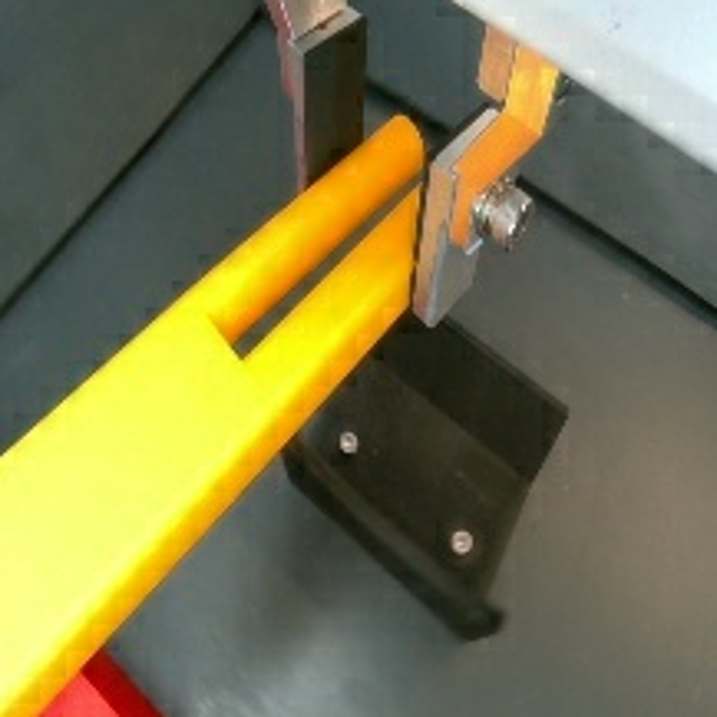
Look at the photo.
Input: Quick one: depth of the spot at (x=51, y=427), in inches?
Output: 4in.
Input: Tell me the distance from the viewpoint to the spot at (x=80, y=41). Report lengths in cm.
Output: 35cm.
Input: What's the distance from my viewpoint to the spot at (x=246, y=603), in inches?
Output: 11in.
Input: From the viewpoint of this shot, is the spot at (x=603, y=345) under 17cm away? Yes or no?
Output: No.
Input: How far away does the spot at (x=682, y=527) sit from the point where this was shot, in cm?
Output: 30cm.
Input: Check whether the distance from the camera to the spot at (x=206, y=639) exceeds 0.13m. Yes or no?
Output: Yes.
